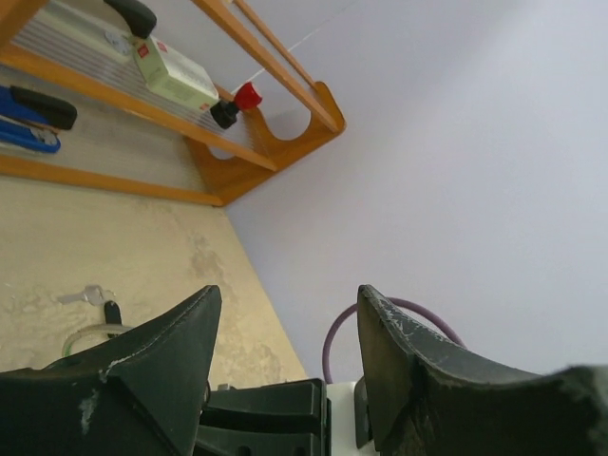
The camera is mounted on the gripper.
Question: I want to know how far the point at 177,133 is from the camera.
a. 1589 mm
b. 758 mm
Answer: b. 758 mm

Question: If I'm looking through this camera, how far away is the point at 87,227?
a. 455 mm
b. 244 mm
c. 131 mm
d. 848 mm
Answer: a. 455 mm

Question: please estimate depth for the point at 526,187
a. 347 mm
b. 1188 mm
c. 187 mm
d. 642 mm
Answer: d. 642 mm

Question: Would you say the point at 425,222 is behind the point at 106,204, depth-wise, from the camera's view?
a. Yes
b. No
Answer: a. Yes

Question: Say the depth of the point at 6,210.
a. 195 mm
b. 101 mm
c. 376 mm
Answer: c. 376 mm

